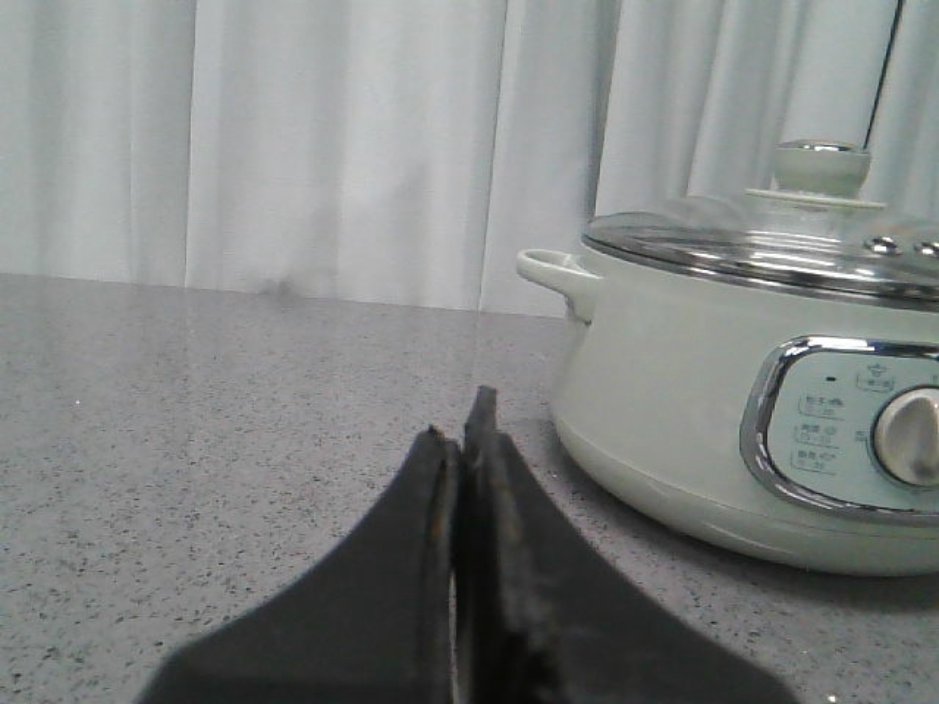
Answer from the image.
1. Determine whether the lid knob located at x=823, y=167 or the pot located at x=748, y=385 is closer to the camera.
The nearer one is the pot.
2. How distant is the pot located at x=748, y=385 from the lid knob located at x=823, y=167? Round it.
About 14 cm apart.
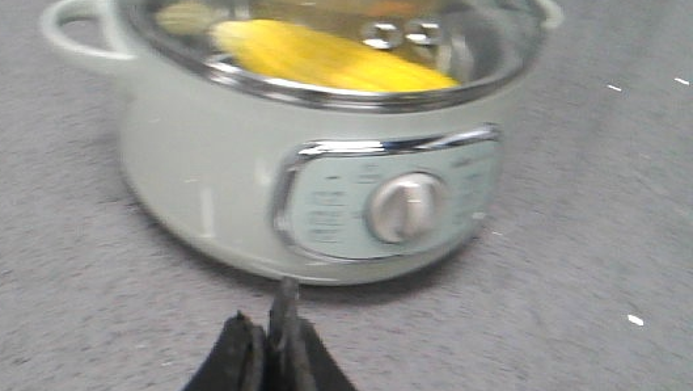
3. Determine whether the corn located at x=275, y=49 or the pot located at x=275, y=147 is closer to the camera.
The nearer one is the pot.
4. How distant is the corn located at x=275, y=49 from the pot located at x=275, y=147? Round it.
About 14 cm apart.
